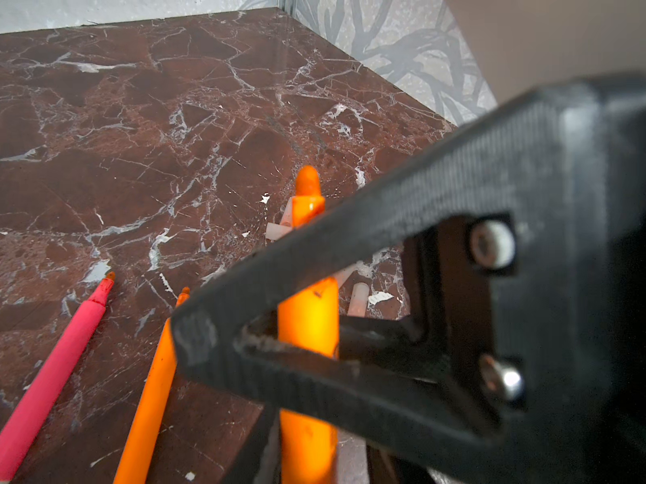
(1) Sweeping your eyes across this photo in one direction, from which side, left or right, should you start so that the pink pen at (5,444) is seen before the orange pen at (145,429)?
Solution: left
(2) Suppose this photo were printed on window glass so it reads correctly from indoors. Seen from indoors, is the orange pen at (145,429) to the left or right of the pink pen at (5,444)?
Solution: right
